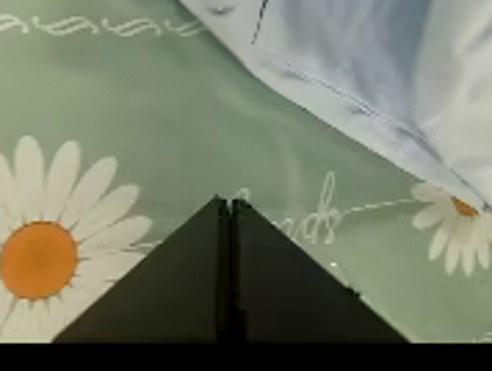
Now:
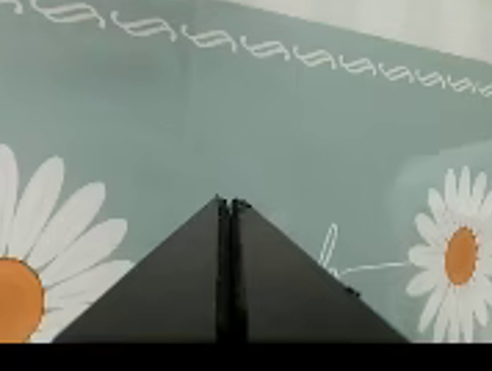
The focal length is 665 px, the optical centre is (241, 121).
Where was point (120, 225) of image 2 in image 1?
[134, 189]
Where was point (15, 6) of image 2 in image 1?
[21, 28]
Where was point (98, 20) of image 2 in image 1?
[91, 28]
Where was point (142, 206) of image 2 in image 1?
[149, 172]
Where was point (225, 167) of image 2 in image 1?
[219, 133]
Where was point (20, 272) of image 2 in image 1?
[55, 232]
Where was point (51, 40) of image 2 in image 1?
[55, 49]
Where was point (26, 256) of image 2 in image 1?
[58, 219]
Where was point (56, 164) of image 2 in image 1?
[73, 146]
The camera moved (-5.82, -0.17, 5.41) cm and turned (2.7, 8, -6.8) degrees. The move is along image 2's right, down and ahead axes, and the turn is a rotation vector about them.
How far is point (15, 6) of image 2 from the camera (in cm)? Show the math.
Match in image 1: (21, 28)
Lens distortion: small
Corrected for the turn = (21, 28) rotated by (-2.7, -8, 6.8) degrees = (-74, 23)
Parallax in x = -74 − 15 = -89 px
Pixels from centre = -74 − 241 = -315 px
Depth = (focal length × move right − pixels from centre × move ahead) ÷ parallax = (665 × (-5.82) − (-315) × 5.41) ÷ (-89) = (-3870.3 − (-1704.15)) ÷ (-89) = -2166.15 ÷ (-89) = 24.3 cm
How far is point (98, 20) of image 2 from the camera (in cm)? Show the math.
Match in image 1: (91, 28)
Lens distortion: small
Corrected for the turn = (91, 28) rotated by (-2.7, -8, 6.8) degrees = (2, 33)
Parallax in x = 2 − 98 = -96 px
Pixels from centre = 2 − 241 = -239 px
Depth = (focal length × move right − pixels from centre × move ahead) ÷ parallax = (665 × (-5.82) − (-239) × 5.41) ÷ (-96) = (-3870.3 − (-1292.99)) ÷ (-96) = -2577.31 ÷ (-96) = 26.8 cm
